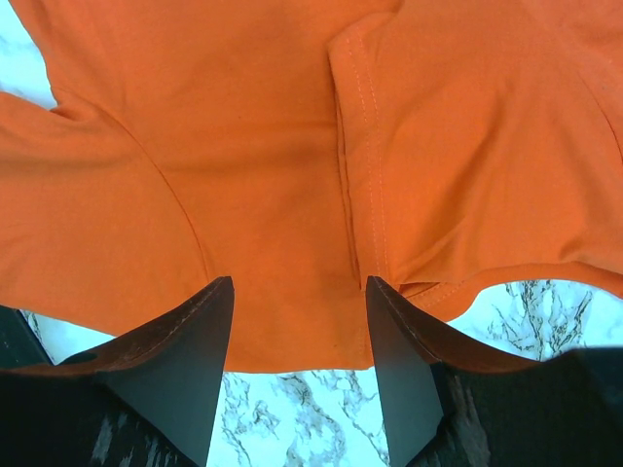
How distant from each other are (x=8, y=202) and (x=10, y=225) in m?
0.014

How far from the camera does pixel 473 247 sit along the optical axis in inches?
8.74

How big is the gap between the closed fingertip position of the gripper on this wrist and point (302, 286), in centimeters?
9.6

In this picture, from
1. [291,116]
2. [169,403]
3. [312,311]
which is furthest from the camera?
[312,311]

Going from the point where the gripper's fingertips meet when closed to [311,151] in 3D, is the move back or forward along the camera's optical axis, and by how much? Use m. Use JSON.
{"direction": "forward", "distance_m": 0.072}

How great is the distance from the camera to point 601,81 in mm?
203

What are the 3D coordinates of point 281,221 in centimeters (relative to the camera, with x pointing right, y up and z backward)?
(-2.0, 0.9, -23.5)

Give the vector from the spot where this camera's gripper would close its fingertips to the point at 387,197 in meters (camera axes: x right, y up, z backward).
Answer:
(0.049, 0.042, -0.076)

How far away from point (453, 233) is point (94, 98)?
0.216 metres

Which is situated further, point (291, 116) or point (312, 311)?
point (312, 311)

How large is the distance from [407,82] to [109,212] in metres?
0.190

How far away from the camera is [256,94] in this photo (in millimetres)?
215

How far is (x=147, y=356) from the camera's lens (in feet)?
0.250

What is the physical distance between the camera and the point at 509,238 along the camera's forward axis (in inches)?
8.85

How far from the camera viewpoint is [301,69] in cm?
21.1

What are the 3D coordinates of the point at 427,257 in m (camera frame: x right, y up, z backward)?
(0.067, -0.013, -0.227)

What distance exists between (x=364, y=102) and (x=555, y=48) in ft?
0.345

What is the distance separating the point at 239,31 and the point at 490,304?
0.740ft

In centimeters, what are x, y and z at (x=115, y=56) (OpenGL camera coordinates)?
(-11.0, 9.9, -21.0)

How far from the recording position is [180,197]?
231 mm

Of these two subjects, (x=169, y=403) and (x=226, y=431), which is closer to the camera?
(x=169, y=403)

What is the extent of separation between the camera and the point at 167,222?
0.235m

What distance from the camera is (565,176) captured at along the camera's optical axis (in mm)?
215

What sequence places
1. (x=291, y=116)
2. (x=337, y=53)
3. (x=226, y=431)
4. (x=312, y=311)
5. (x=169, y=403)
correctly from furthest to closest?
(x=226, y=431) > (x=312, y=311) > (x=291, y=116) > (x=337, y=53) > (x=169, y=403)

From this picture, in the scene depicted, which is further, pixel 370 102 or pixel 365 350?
pixel 365 350

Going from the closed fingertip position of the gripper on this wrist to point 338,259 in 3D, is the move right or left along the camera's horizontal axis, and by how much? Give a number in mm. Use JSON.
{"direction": "right", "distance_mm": 21}

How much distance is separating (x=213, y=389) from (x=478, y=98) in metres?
0.192
